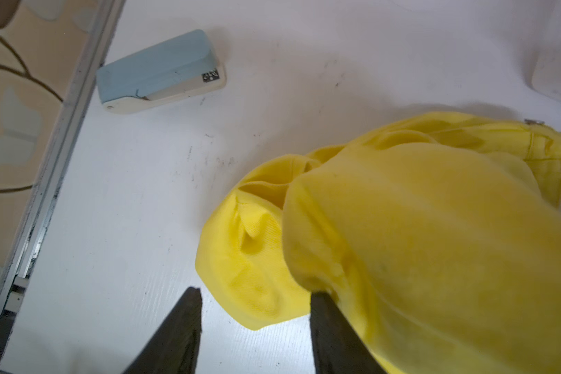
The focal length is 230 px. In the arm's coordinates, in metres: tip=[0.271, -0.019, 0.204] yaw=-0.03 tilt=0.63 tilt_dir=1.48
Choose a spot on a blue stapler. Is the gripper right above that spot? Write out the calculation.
Blue stapler: at (158, 69)
Where the gripper would land: (250, 238)
Error right in the image ≈ -0.099 m
Error up in the image ≈ 0.174 m
Image right, in the arm's axes = (cos(yaw), sin(yaw)) = (cos(-0.03), sin(-0.03)) = (1.000, -0.030)
Image up, in the arm's axes = (-sin(yaw), cos(yaw)) = (0.030, 1.000)
Move = error right × image right + error up × image up = -0.099 × (1.000, -0.030) + 0.174 × (0.030, 1.000) = (-0.094, 0.177) m
New position = tip + move = (0.271, -0.019) + (-0.094, 0.177) = (0.177, 0.158) m
Length of the move = √((-0.094)² + 0.177²) = 0.200 m
Lined up (within 0.02 m)? 0.200 ≥ 0.02, so no
